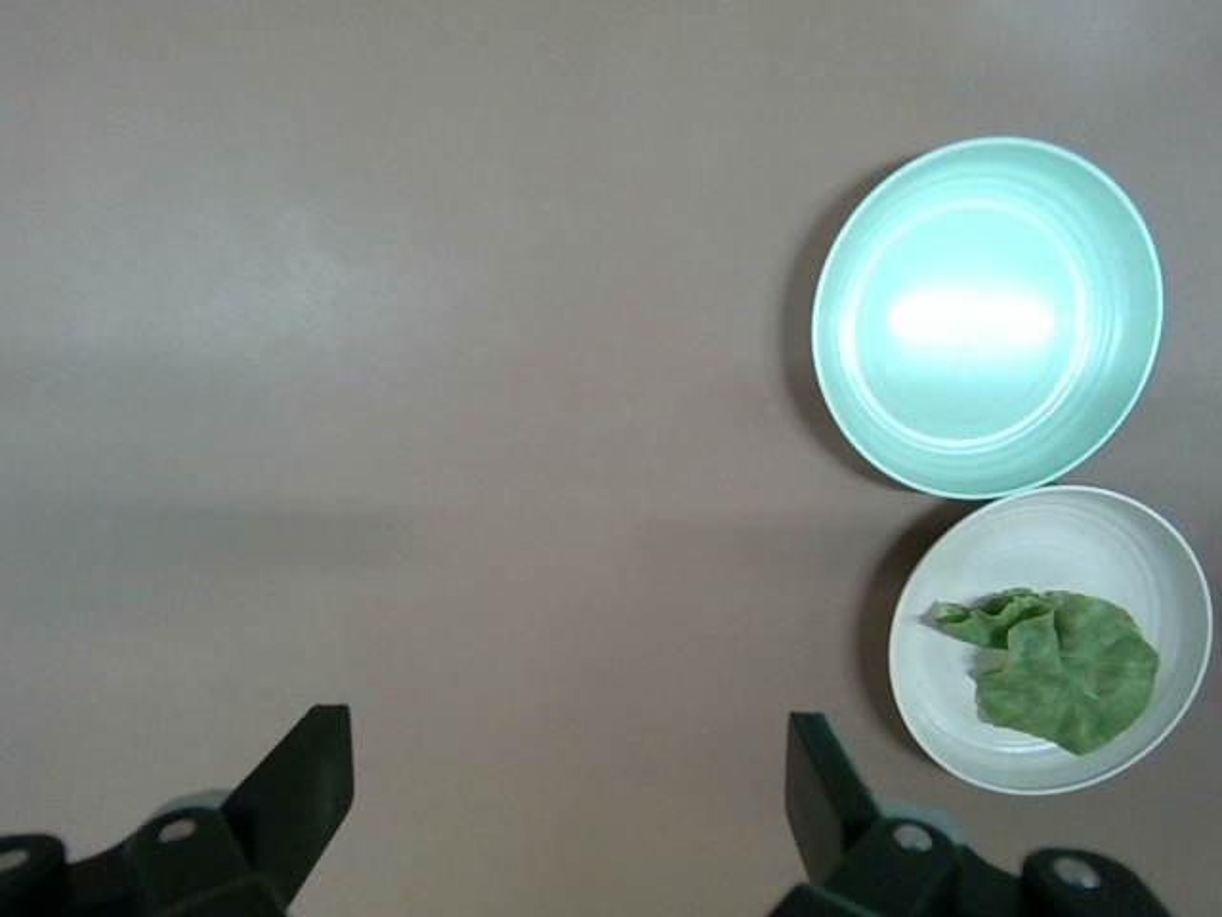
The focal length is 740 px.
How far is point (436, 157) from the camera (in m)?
0.41
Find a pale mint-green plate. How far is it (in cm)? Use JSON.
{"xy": [986, 325], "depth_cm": 43.3}
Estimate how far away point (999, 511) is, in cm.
44.2
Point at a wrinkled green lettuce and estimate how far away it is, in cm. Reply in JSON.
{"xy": [1072, 686], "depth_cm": 46.0}
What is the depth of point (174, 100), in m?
0.41
